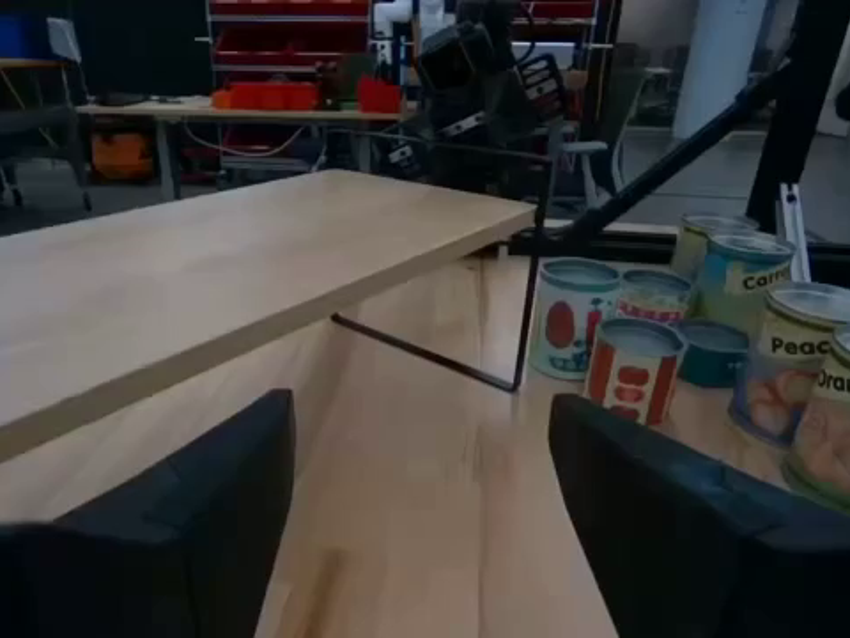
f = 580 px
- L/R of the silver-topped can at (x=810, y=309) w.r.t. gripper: right
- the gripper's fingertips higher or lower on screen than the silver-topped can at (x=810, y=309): lower
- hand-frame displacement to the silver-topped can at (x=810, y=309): right: 26.2 cm, down: 5.9 cm and forward: 24.8 cm
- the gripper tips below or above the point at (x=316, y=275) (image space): below
